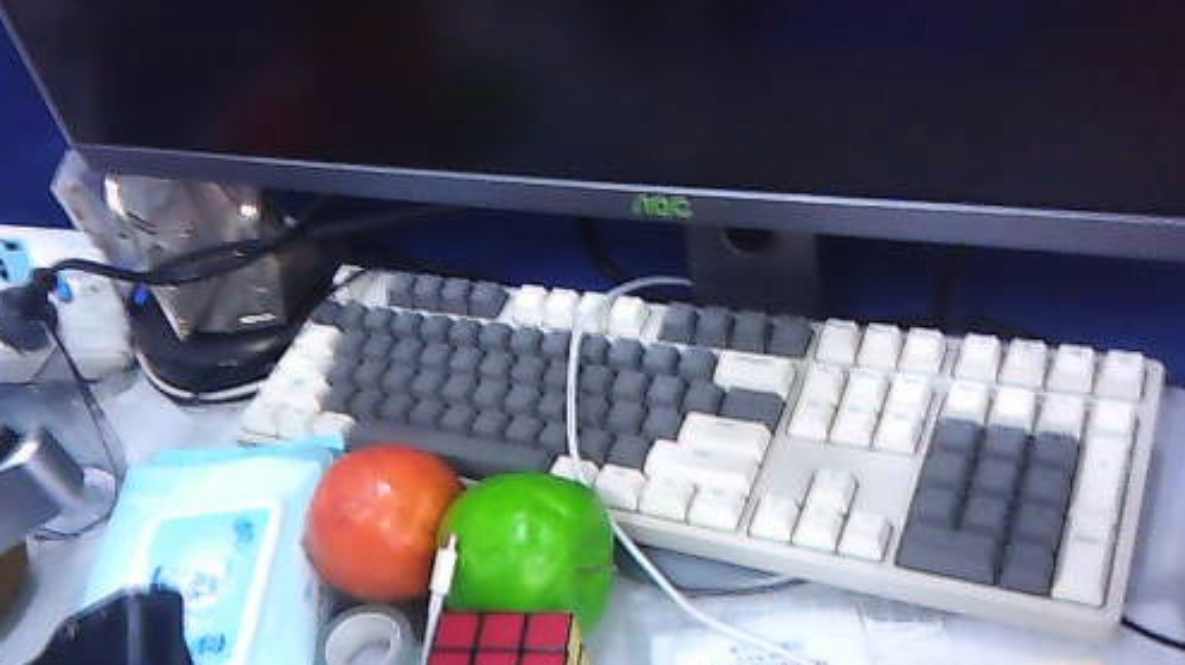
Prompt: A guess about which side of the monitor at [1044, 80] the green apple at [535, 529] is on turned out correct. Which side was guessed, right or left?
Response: left

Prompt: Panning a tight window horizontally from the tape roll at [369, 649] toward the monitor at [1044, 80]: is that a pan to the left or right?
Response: right

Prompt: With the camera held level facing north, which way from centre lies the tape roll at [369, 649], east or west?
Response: west

